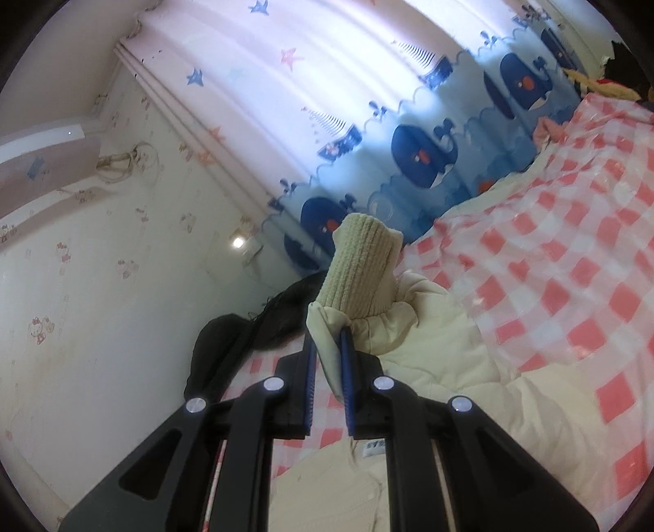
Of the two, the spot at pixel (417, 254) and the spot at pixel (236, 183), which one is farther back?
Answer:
spot at pixel (236, 183)
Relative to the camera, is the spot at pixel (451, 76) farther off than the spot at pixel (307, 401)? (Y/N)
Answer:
Y.
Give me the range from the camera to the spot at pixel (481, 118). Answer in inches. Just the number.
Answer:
24.5
